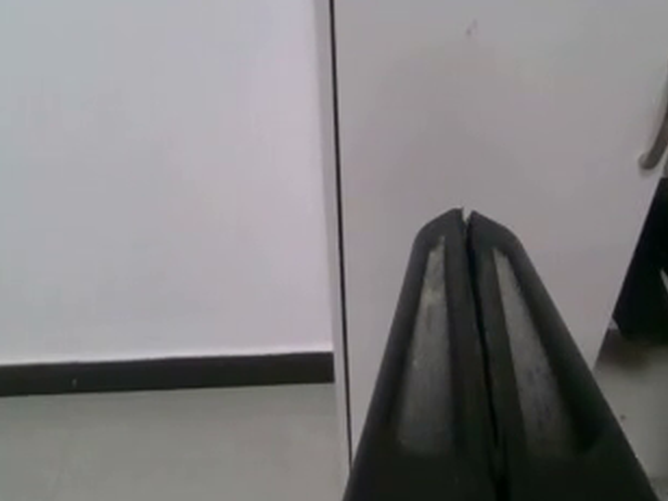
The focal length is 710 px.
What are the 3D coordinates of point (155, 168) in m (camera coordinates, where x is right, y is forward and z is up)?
(-0.210, 0.873, 0.097)

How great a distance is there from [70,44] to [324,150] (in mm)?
407

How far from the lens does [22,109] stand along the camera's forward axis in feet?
2.692

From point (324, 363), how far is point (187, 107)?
0.478 m

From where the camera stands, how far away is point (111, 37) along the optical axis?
0.765 metres

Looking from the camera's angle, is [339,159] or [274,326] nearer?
[339,159]

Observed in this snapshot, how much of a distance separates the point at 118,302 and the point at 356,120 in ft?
2.147

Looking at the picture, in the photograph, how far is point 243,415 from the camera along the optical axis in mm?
1116

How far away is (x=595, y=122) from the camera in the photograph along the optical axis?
494 mm

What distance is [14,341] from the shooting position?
108.4 centimetres

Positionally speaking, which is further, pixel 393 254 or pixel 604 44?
pixel 393 254

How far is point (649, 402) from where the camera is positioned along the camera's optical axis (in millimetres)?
956

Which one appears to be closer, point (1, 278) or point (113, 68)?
point (113, 68)

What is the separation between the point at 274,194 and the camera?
35.55 inches

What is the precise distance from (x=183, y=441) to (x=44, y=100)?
53.6 centimetres

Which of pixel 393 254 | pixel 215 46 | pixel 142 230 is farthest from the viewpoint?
pixel 142 230

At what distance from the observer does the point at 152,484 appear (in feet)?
3.433

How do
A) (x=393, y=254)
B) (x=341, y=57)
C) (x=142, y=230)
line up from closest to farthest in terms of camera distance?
(x=341, y=57) → (x=393, y=254) → (x=142, y=230)

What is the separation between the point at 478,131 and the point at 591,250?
0.169 meters

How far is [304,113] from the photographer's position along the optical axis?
820mm

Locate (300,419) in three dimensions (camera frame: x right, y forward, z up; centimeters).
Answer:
(-5.0, 110.8, -26.2)

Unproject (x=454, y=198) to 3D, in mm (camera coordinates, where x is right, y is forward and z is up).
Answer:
(92, 536, 40)

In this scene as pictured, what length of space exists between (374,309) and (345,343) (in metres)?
0.051
